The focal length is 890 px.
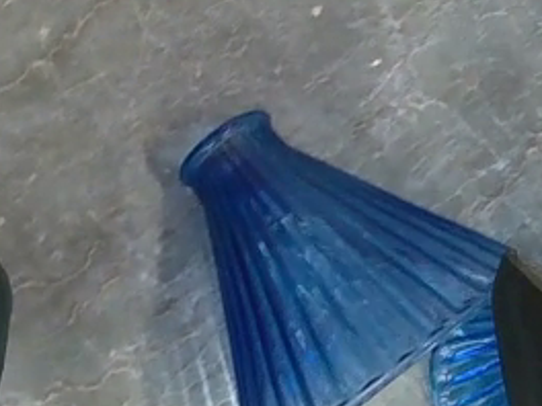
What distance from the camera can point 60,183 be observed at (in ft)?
0.836

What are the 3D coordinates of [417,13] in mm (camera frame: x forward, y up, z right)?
(294, 64, 49)

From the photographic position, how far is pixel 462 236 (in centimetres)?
22.7

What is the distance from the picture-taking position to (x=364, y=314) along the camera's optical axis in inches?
8.27

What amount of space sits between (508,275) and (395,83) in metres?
0.158

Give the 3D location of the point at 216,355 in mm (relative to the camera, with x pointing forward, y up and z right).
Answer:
(270, -46, -17)

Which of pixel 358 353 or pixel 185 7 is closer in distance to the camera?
pixel 358 353

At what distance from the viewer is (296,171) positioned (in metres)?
0.240

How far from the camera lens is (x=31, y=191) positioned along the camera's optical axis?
0.252 meters

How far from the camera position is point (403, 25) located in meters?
0.293

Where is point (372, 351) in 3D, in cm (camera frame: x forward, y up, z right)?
(20.4, -3.4, 2.3)

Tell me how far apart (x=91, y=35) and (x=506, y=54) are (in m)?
0.142

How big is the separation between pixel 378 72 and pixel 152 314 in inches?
4.18

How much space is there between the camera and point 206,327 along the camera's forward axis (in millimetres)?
269

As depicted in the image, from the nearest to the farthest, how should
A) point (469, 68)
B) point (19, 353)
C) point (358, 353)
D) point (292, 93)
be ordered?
1. point (358, 353)
2. point (19, 353)
3. point (292, 93)
4. point (469, 68)

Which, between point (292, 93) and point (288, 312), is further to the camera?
point (292, 93)

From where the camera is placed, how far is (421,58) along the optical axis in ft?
0.966

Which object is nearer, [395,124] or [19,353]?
[19,353]

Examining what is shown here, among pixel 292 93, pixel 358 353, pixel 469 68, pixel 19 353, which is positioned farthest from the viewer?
pixel 469 68

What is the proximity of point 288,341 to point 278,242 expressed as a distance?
0.086 ft

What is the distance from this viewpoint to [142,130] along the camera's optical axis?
26.3cm
